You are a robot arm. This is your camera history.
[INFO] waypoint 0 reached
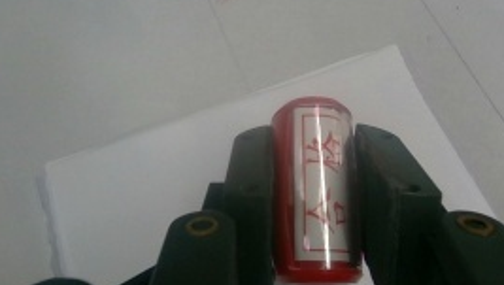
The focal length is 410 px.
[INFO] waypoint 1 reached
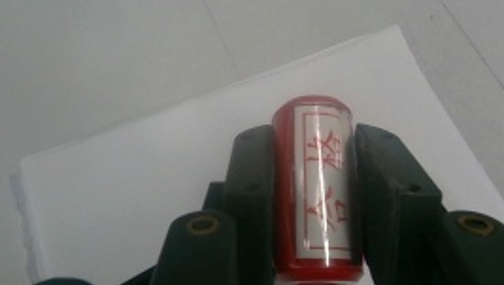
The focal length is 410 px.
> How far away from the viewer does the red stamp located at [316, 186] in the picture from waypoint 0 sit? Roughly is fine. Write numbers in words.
Ninety-three millimetres.
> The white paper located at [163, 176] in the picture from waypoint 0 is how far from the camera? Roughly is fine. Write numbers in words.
One hundred fifty-three millimetres.
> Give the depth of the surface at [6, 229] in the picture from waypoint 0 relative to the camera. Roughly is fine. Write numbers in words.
One hundred forty-nine millimetres.
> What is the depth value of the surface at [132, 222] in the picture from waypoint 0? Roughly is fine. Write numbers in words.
One hundred forty-seven millimetres.
